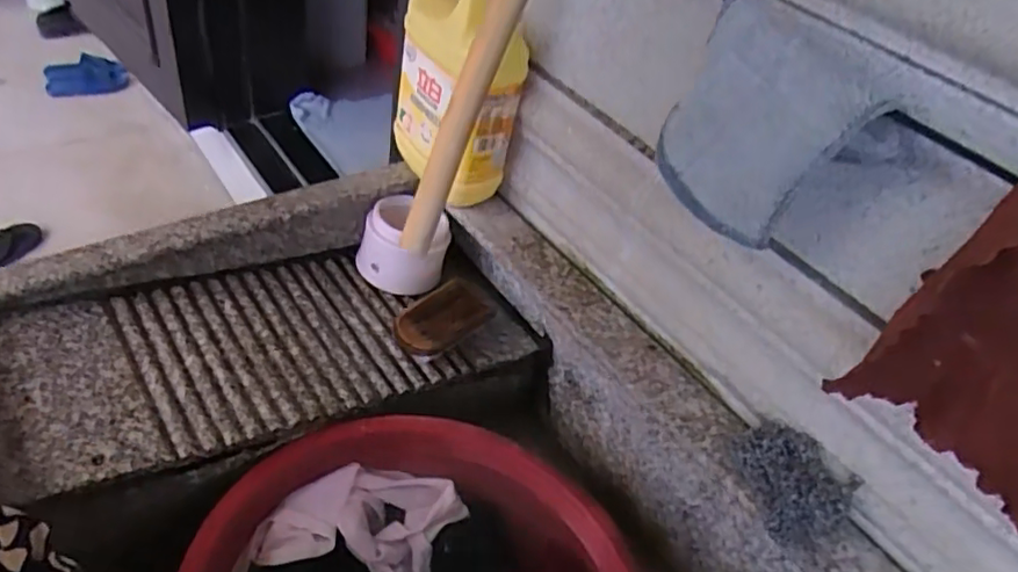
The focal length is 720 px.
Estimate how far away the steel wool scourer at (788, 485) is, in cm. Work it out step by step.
Opposite edges: (737, 437), (839, 529)
Physical span ≈ 10.5 cm
Span in pixels = sqrt((839 - 737)^2 + (529 - 437)^2) = 137 px
Depth = focal length * physical span / span in pixels = 720 * 10.5 / 137 = 55.2 cm
